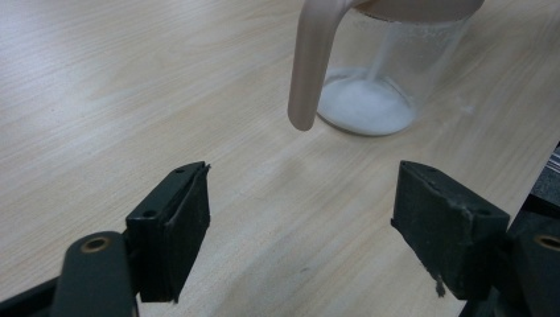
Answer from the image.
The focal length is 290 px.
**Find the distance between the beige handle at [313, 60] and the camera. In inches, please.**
That's 4.9 inches.

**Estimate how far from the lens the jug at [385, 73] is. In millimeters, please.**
It's roughly 151 millimeters from the lens.

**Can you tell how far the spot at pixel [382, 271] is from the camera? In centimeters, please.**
That's 13.4 centimeters.

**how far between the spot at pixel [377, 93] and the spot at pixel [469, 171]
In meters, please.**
That's roughly 0.075 meters.

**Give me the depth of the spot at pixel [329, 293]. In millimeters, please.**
It's 127 millimeters away.

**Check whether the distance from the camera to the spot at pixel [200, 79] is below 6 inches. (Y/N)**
N

